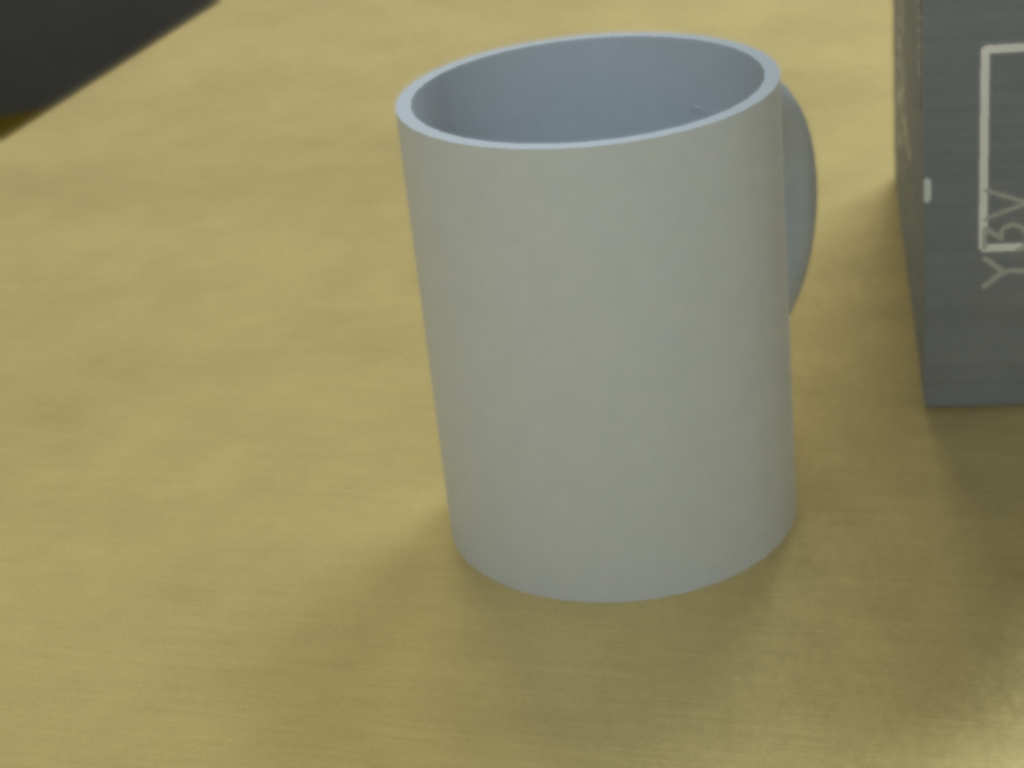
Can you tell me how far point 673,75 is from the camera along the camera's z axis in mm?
394

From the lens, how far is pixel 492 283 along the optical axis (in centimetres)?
34.9

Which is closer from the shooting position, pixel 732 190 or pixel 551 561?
pixel 732 190

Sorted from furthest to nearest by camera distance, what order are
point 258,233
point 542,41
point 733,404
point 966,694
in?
point 258,233 → point 542,41 → point 733,404 → point 966,694

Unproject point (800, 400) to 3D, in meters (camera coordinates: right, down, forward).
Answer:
(0.070, 0.004, 0.445)

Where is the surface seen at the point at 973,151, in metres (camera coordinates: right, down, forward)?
(0.102, -0.051, 0.405)

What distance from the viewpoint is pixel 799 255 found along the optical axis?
1.405 feet

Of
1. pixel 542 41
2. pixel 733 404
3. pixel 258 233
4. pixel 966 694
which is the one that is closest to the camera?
pixel 966 694

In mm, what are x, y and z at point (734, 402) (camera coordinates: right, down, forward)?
(44, 4, 361)

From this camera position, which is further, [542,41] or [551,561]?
[542,41]

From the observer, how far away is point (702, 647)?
1.164 feet

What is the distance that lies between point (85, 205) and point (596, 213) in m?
0.34

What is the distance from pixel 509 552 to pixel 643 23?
44.1 cm

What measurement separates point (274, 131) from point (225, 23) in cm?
18.0

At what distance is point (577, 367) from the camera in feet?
1.15

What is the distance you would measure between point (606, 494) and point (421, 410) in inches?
4.28

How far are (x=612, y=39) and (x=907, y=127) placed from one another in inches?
4.67

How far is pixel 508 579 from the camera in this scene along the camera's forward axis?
38.1 centimetres

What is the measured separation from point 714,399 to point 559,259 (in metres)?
0.04

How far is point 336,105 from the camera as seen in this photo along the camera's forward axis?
0.71m

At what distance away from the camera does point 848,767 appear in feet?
1.04

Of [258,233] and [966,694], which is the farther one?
[258,233]

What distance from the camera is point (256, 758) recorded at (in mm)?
337
